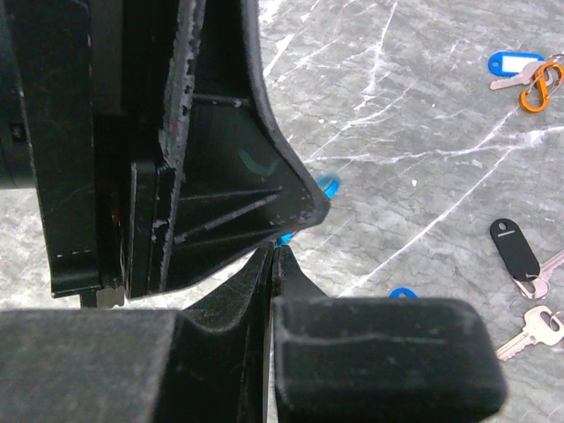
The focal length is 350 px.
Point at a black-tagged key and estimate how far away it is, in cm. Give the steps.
Position in the image: (522, 263)
Edge pixels: (497, 219), (531, 280)
Size in the image = √((531 − 497)² + (280 − 219)²) = 70 px
Actual size ≈ 4.9 cm
Distance from the camera = focal length × actual size ÷ size in the image = 350 × 4.9 ÷ 70 = 24.5 cm
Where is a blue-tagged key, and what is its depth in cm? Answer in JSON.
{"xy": [506, 63], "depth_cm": 30.2}
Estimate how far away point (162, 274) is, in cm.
10.9
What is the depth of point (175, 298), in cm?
26.1
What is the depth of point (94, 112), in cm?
7.1
